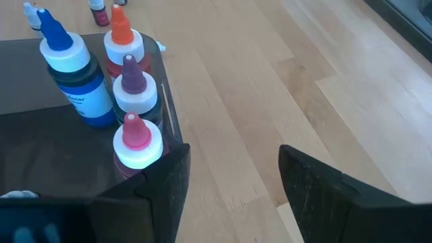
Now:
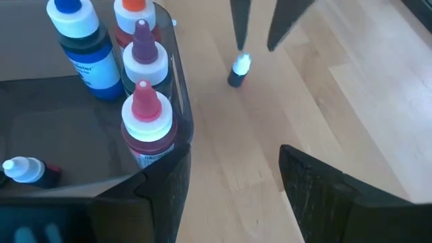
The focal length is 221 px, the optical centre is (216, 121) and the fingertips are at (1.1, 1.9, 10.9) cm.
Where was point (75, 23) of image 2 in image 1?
[67, 59]
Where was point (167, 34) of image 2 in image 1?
[155, 63]
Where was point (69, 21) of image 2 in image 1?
[61, 58]
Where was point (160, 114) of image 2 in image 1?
[149, 142]
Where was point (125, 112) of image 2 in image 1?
[116, 142]
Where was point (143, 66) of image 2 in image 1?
[132, 96]
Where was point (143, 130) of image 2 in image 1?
[134, 158]
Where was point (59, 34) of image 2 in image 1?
[52, 70]
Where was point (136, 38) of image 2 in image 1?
[124, 71]
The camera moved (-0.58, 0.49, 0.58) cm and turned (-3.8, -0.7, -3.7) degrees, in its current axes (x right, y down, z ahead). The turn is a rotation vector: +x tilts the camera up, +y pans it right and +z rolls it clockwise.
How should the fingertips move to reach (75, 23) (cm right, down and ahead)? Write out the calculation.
Match in image 1: (67, 59)
Lens distortion: small
Without the rotation = (67, 59) rotated by (3.8, 0.7, 3.7) degrees = (72, 34)
Disparity in y = 34 - 23 = 11 px
Pixels from centre = 34 - 121 = -87 px
Depth = (focal length × move down - pixels from centre × move ahead) / disparity = (221 × 0.49 - (-87) × 0.58) / 11 = (108.29 - (-50.46)) / 11 = 158.75 / 11 = 14.4 cm
Right of the camera ≈ -9.3 cm
Down from the camera ≈ -6.5 cm
Offset = (right, down, depth) - fingertips = (-9.3, -6.5, 14.4) - (1.1, 1.9, 10.9) = (-10.4, -8.4, 3.5) cm
Between the fingers? no
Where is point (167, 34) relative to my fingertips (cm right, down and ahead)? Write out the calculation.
Match in image 1: (155, 63)
Lens distortion: small
Without the rotation = (155, 63) rotated by (3.8, 0.7, 3.7) degrees = (161, 43)
Disparity in y = 43 - 34 = 9 px, too small to triangulate
Depth by eye ≈ 17.4 cm
Right of the camera = (x - centre x) × depth / focal length = (167 - 216) × 17.4 / 221 = -3.9 cm
Down from the camera = (y - centre y) × depth / focal length = (34 - 121) × 17.4 / 221 = -6.8 cm
Offset = (right, down, depth) - fingertips = (-3.9, -6.8, 17.4) - (1.1, 1.9, 10.9) = (-5.0, -8.7, 6.5) cm
Between the fingers? no
